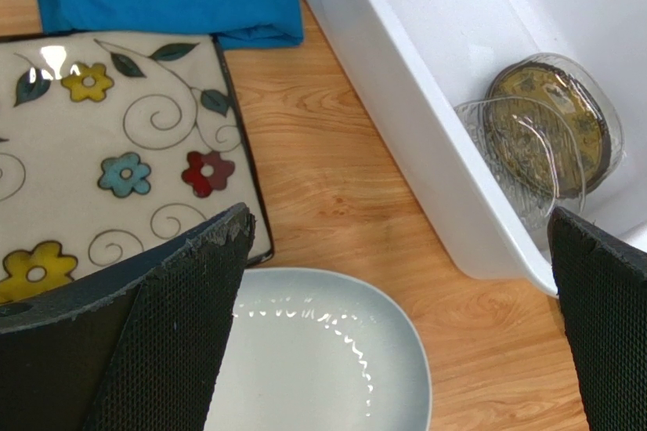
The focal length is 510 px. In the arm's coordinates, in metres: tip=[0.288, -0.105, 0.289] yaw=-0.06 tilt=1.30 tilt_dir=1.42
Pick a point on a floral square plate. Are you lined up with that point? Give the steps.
Floral square plate: at (78, 151)
Where the gripper would land if lowered vertically: (281, 312)
Offset right in the picture ≈ -0.161 m
Offset up in the picture ≈ 0.108 m
Picture right, in the arm's axes = (cos(yaw), sin(yaw)) = (cos(-0.06), sin(-0.06)) = (0.998, -0.060)
Picture up, in the arm's axes = (-sin(yaw), cos(yaw)) = (0.060, 0.998)
Move = offset right * picture right + offset up * picture up = -0.161 * (0.998, -0.060) + 0.108 * (0.060, 0.998) = (-0.154, 0.117) m
Goal = tip + move = (0.288, -0.105) + (-0.154, 0.117) = (0.134, 0.012) m
Length of the move = sqrt((-0.154)^2 + 0.117^2) = 0.193 m
Lined up (within 0.02 m)? 0.193 >= 0.02, so no
